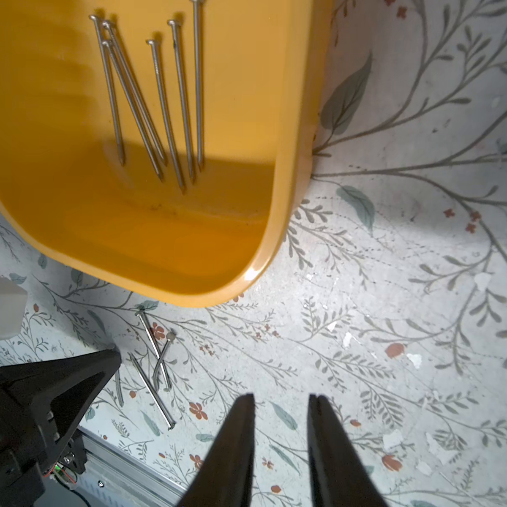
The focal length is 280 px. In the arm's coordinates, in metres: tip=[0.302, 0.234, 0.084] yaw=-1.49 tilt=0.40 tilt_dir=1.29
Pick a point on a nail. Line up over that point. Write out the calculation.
Nail: pixel (94, 18)
Where the gripper would land: (336, 302)
Offset right in the image ≈ -0.137 m
Offset up in the image ≈ 0.140 m
Image right, in the arm's axes = (cos(yaw), sin(yaw)) = (cos(-1.49), sin(-1.49)) = (0.081, -0.997)
Image up, in the arm's axes = (-sin(yaw), cos(yaw)) = (0.997, 0.081)
Move = offset right × image right + offset up × image up = -0.137 × (0.081, -0.997) + 0.140 × (0.997, 0.081) = (0.128, 0.148) m
Target = tip + move = (0.302, 0.234) + (0.128, 0.148) = (0.430, 0.382) m
Length of the move = √(0.128² + 0.148²) = 0.196 m
Lined up to begin with (within 0.02 m)? 0.196 ≥ 0.02, so no
